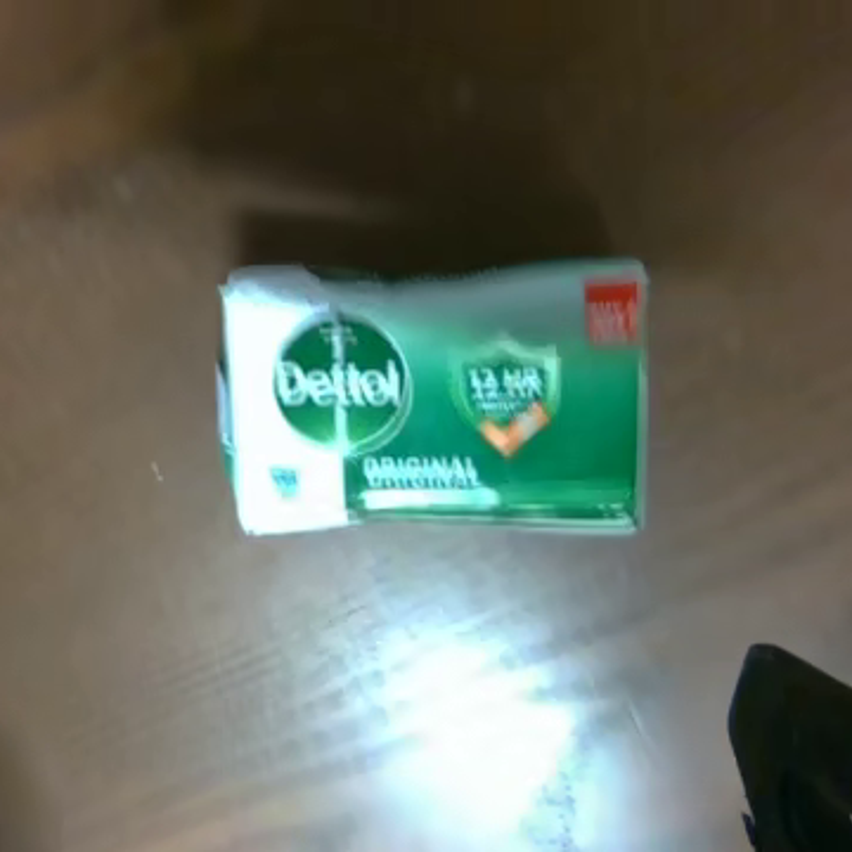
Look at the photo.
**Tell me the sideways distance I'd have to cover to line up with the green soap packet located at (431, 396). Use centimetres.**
right by 1.6 cm

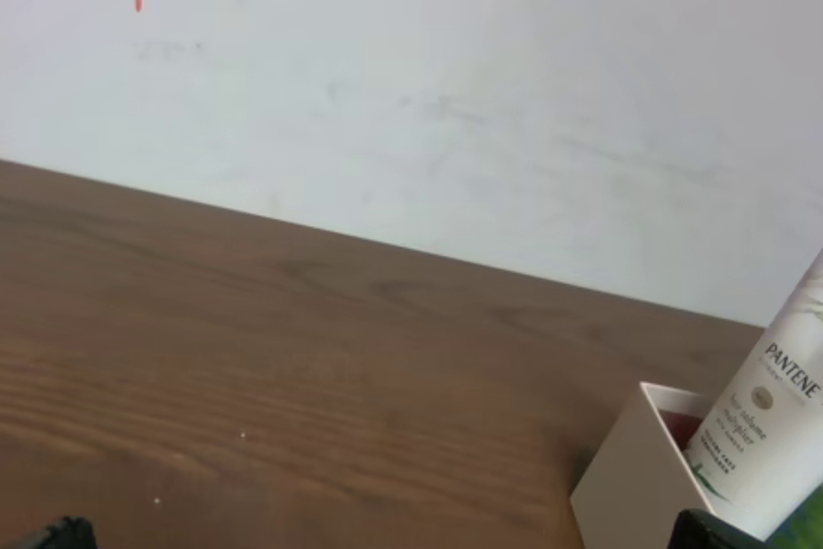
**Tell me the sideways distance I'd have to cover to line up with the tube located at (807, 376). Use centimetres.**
right by 17.6 cm

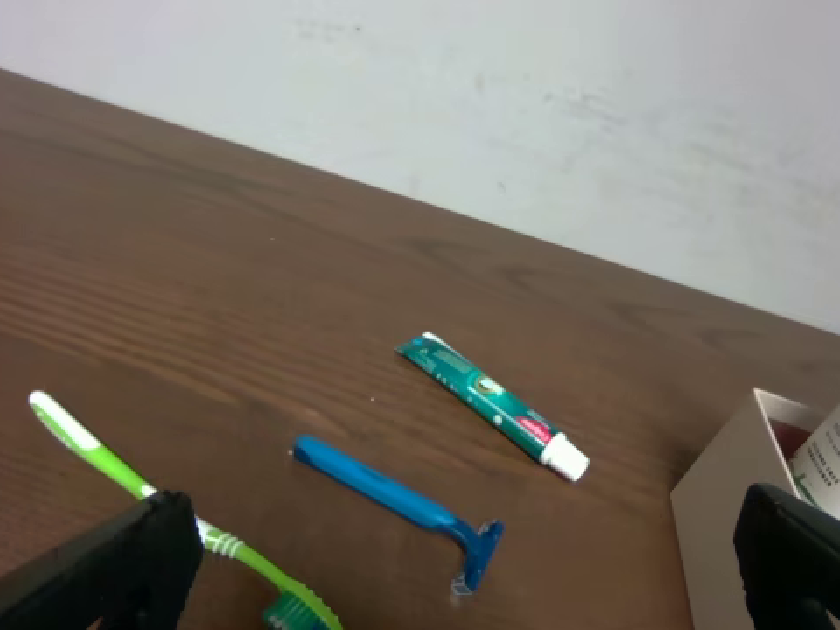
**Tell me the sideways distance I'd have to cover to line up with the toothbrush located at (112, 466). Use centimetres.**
left by 15.8 cm

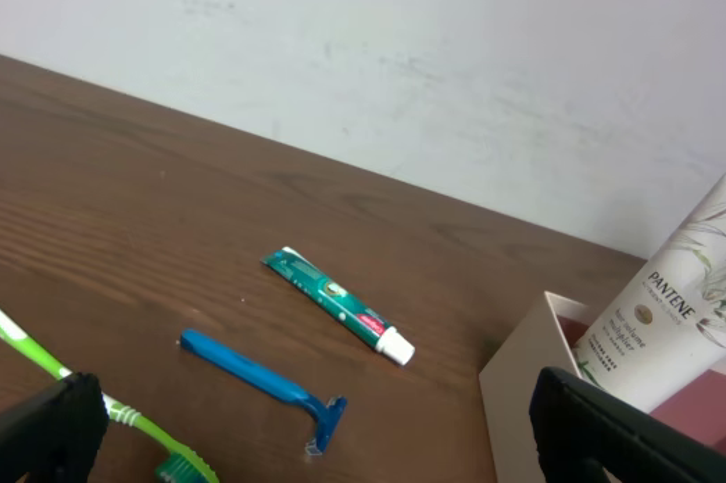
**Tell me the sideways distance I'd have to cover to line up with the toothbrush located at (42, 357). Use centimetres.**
left by 15.4 cm

